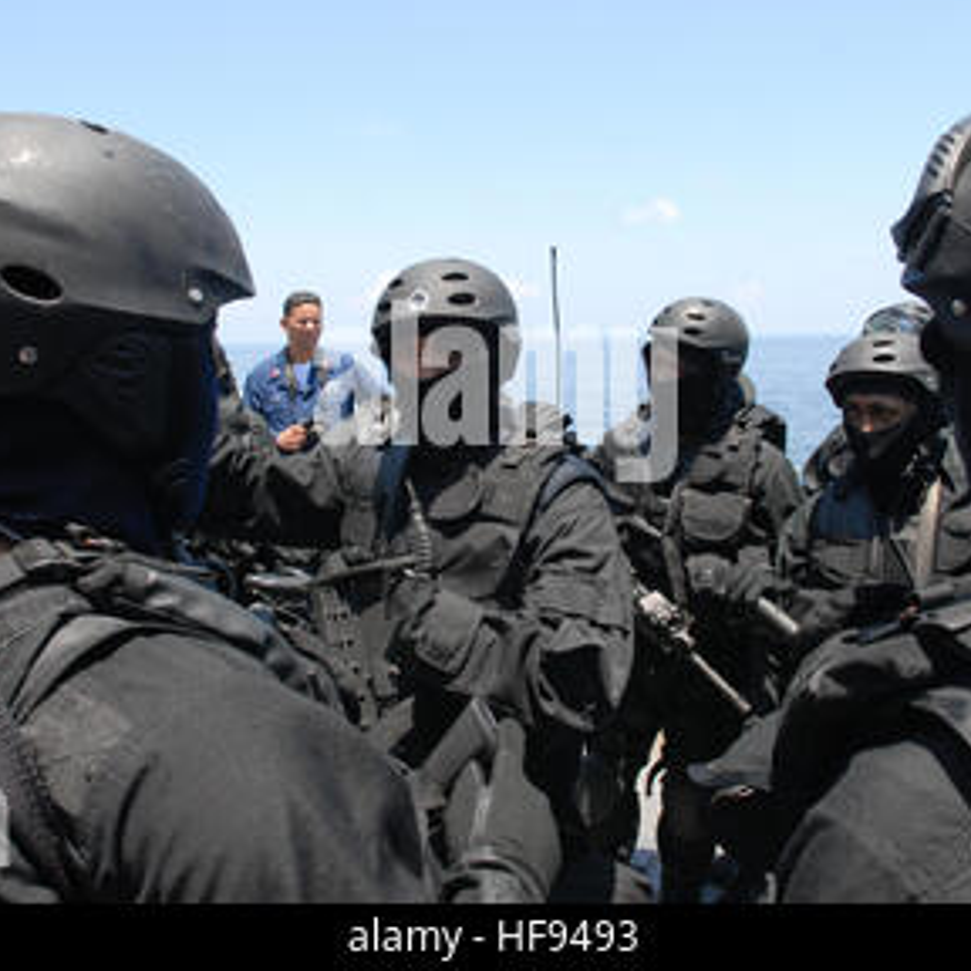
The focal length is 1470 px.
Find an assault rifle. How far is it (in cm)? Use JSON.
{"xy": [750, 608], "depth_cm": 263.6}
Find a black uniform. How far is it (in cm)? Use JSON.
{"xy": [716, 591], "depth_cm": 270.5}
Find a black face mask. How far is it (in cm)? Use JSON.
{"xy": [82, 446], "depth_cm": 111.1}
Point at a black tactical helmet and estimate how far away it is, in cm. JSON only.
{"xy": [35, 251], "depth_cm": 106.2}
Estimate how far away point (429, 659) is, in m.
1.82
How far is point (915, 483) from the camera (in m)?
2.49
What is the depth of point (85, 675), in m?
0.94
